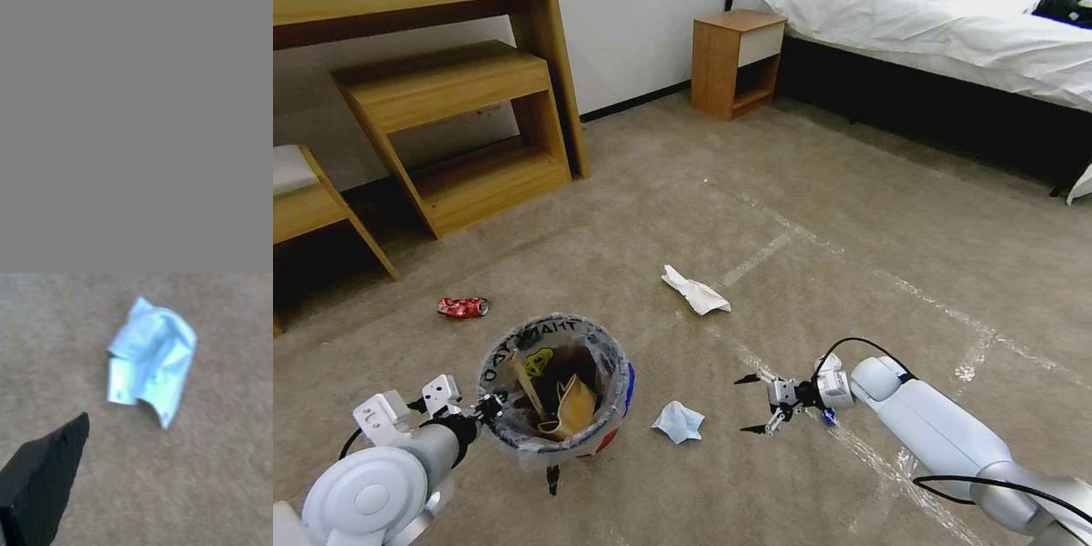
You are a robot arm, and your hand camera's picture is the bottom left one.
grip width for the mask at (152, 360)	0.086 meters
